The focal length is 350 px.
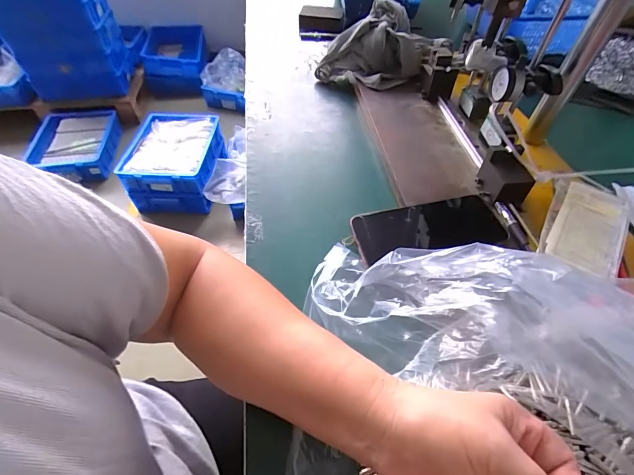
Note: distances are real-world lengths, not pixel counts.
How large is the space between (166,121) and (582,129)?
1547 millimetres

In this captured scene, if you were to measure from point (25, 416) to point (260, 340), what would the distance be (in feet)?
0.42

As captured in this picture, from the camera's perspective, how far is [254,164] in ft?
1.62

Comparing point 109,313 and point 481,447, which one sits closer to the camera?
point 481,447

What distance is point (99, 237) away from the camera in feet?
0.76

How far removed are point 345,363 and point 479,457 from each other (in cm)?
9.0

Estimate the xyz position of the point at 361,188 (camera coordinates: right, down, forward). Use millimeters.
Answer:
(60, -65, 454)

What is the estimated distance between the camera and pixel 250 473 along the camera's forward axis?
0.26m

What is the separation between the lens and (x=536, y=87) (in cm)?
37.5

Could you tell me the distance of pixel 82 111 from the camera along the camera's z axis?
6.312 feet

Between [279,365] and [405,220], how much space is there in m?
0.22

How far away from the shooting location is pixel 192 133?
5.116ft

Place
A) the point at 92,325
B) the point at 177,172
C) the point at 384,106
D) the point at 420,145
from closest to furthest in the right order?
1. the point at 92,325
2. the point at 420,145
3. the point at 384,106
4. the point at 177,172

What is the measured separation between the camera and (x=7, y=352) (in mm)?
177

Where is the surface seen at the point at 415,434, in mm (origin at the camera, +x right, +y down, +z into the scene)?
(56, 111, 194)

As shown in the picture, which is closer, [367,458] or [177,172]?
[367,458]

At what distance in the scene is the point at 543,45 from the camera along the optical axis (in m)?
0.38

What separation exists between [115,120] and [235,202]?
105.8 centimetres

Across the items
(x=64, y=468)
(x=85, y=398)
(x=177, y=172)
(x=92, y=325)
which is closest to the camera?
(x=64, y=468)

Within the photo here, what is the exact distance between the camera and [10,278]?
18.7 centimetres

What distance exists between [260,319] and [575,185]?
14.85 inches

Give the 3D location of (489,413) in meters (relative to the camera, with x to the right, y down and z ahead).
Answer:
(0.101, 0.102, 0.198)

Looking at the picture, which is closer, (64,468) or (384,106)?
(64,468)
